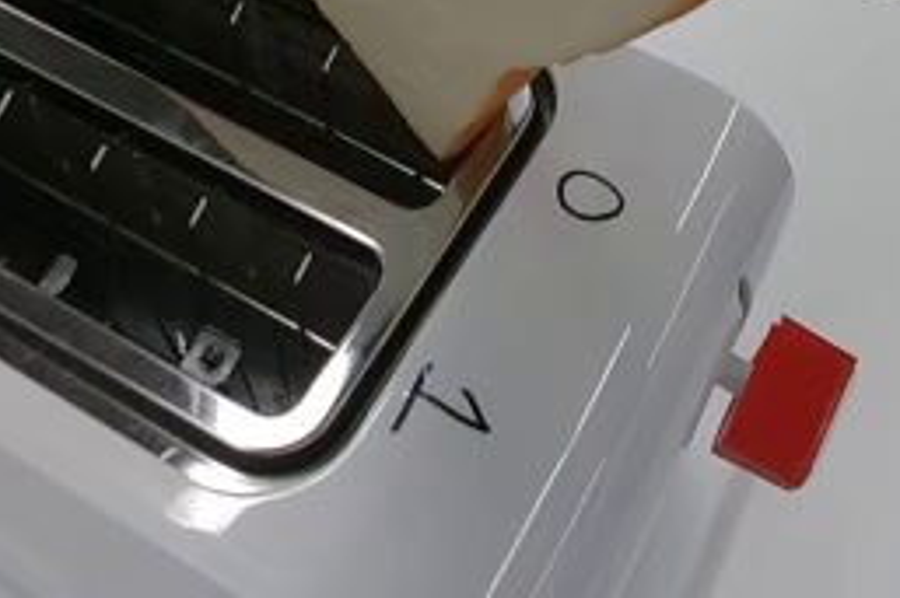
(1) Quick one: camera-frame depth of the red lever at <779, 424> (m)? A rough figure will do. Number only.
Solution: 0.23
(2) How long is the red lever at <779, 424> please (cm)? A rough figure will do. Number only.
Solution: 3
